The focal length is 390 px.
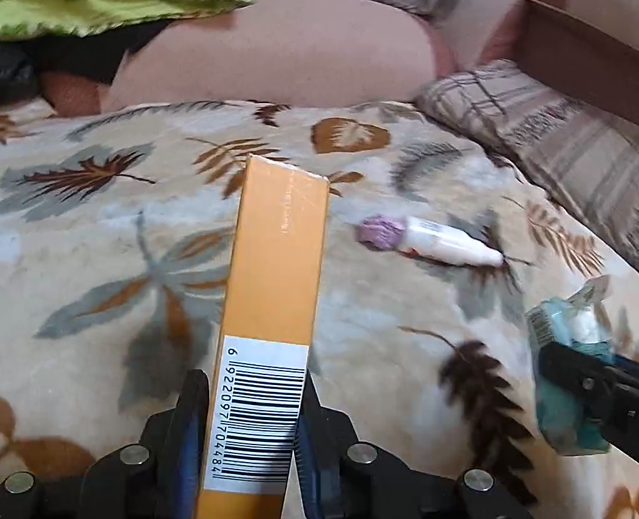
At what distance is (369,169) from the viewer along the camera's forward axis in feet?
1.351

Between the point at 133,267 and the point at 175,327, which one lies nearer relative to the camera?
the point at 175,327

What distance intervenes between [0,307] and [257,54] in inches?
20.16

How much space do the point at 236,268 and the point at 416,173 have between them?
0.388m

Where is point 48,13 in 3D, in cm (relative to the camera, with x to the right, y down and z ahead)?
(-33.7, -34.3, 34.0)

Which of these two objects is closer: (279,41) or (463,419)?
(463,419)

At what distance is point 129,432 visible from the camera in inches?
5.61

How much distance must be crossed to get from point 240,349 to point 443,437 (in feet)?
0.470

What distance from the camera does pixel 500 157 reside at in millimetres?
575

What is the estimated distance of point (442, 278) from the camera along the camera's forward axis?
0.298m

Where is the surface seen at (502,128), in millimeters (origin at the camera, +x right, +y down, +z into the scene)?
(319, -222, 581)

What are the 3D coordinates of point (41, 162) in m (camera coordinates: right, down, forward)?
(-0.270, -0.103, 0.302)

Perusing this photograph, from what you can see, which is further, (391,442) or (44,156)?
(44,156)

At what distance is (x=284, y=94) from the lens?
1.917 ft

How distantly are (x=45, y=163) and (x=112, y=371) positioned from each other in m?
0.267

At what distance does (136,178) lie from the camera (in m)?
0.306

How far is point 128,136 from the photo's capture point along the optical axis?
37.1 cm

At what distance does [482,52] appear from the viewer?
0.730m

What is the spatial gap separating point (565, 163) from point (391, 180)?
361 mm

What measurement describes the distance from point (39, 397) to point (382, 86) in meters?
0.702

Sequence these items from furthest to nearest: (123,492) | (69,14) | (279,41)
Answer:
1. (279,41)
2. (69,14)
3. (123,492)

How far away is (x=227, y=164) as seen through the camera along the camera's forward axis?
1.169ft

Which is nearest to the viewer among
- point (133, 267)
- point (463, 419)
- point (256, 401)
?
point (256, 401)
